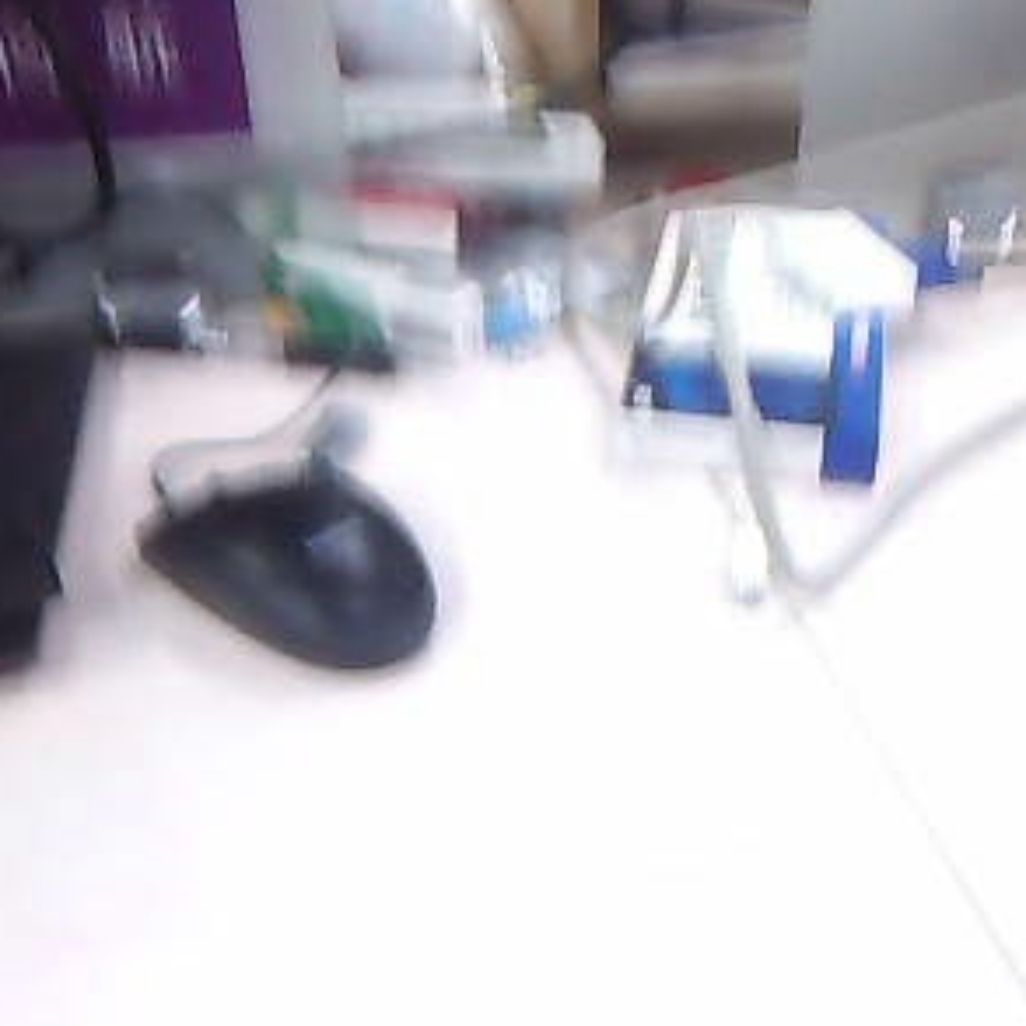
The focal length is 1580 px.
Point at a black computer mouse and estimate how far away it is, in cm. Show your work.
Pixel: (302, 555)
Opposite edges: (214, 490), (414, 650)
Size in pixels = √((414 − 214)² + (650 − 490)²) = 256 px
True size ≈ 8.3 cm
Depth = focal length × true size / size in pixels = 1580 × 8.3 / 256 = 51.2 cm
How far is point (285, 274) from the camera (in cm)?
64.0
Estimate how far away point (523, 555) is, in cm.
53.6
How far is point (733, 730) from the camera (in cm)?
46.9
